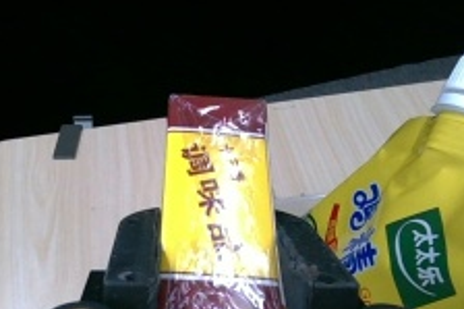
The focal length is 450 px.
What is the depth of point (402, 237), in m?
0.156
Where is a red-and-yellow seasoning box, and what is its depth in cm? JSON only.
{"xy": [222, 299], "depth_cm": 8.1}
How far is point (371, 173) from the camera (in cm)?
19.8
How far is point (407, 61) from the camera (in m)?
1.009
